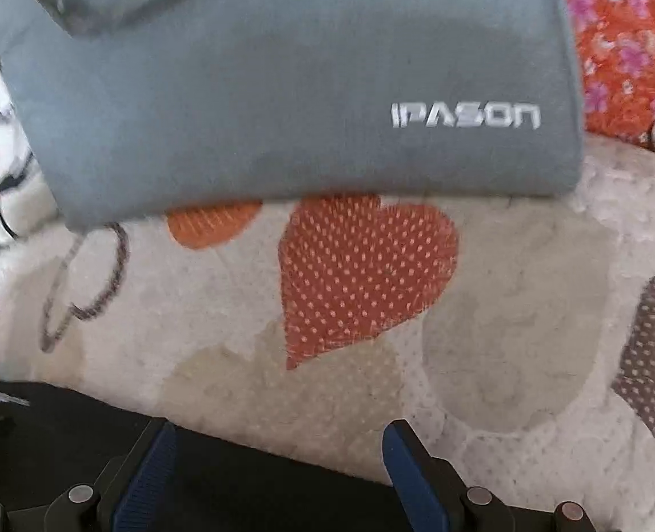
### From where the camera stands, is point (528, 347) or point (167, 138) closer?
point (528, 347)

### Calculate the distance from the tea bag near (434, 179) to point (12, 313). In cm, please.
not found

### What distance separates the grey laptop bag near (284, 79) from the camera, in cm?
15.7 cm

### Tell me the distance from the camera to point (516, 375). In cm, please.
11.9 cm

